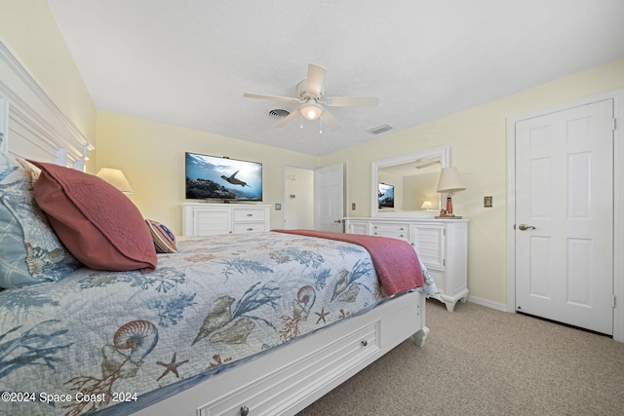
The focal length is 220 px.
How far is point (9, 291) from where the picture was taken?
1.86 ft

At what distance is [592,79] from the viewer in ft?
6.36

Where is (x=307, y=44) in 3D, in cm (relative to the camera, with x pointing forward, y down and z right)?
(167, -123, -3)

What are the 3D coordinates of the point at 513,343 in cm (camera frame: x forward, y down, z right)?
(175, 107, 159)

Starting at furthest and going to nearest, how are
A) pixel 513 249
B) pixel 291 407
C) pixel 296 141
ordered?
pixel 296 141 → pixel 513 249 → pixel 291 407

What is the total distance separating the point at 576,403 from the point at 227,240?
2.29 meters

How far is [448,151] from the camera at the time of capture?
2834 mm

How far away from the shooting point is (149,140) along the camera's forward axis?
3045 mm

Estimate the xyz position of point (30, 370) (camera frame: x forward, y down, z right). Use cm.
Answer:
(51, 37, -64)

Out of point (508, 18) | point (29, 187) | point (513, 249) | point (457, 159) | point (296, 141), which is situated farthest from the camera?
point (296, 141)

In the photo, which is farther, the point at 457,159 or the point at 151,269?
the point at 457,159

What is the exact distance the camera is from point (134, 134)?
2.94m

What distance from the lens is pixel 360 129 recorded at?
3.30m

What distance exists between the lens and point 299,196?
5.64m

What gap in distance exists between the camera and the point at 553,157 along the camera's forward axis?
2117 millimetres

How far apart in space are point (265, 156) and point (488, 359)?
152 inches

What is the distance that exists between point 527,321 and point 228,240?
2868 mm

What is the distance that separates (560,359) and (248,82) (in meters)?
3.32

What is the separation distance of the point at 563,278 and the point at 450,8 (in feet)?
8.16

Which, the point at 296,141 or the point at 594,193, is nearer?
the point at 594,193

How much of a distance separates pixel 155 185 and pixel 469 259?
4.21 meters

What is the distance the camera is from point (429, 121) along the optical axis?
302 cm

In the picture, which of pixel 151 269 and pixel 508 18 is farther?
pixel 508 18
